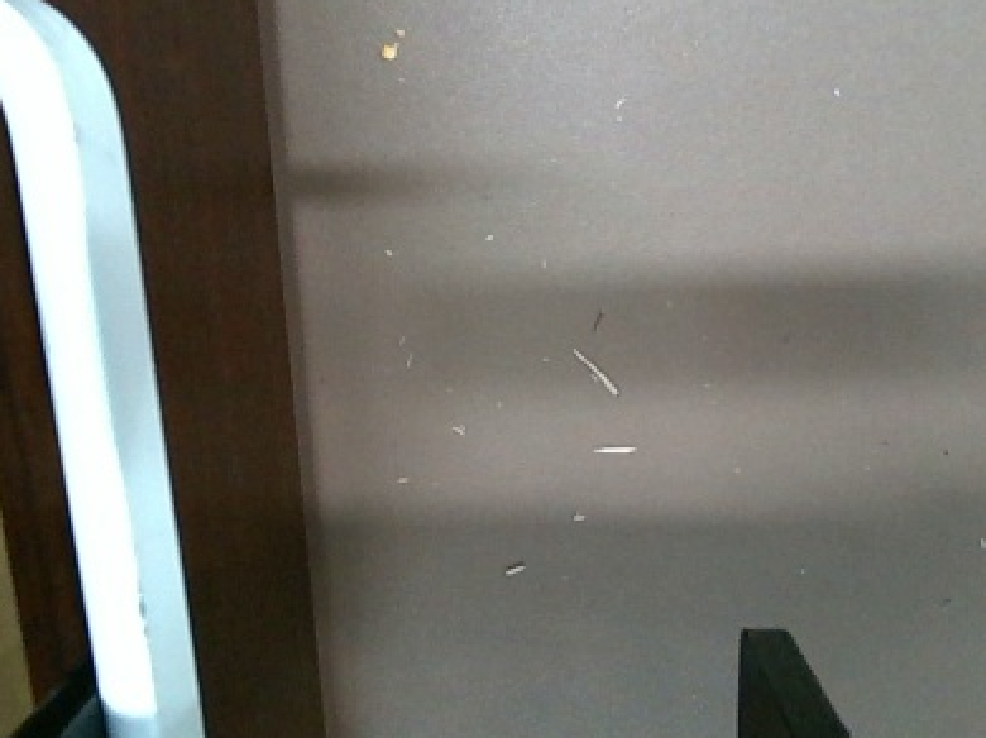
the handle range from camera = 11 cm
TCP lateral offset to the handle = left 4 cm
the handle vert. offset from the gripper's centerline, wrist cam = up 9 cm
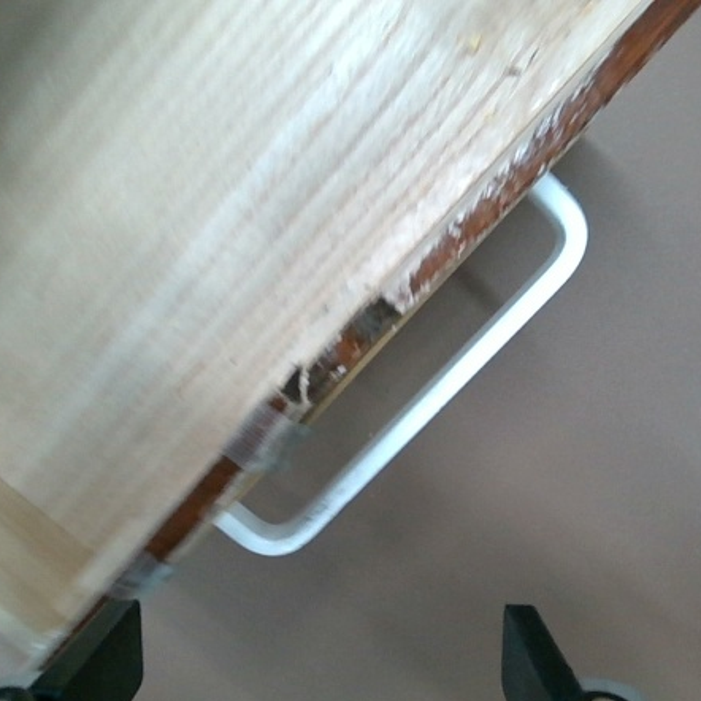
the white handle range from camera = 23 cm
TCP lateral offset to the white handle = left 3 cm
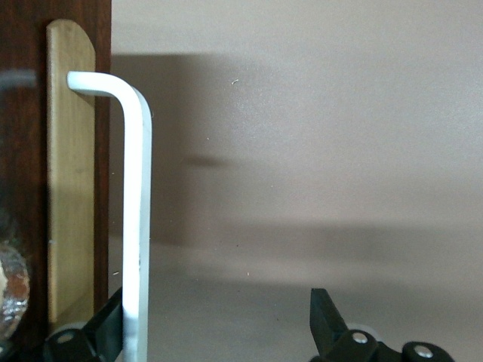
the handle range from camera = 12 cm
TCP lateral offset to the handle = left 5 cm
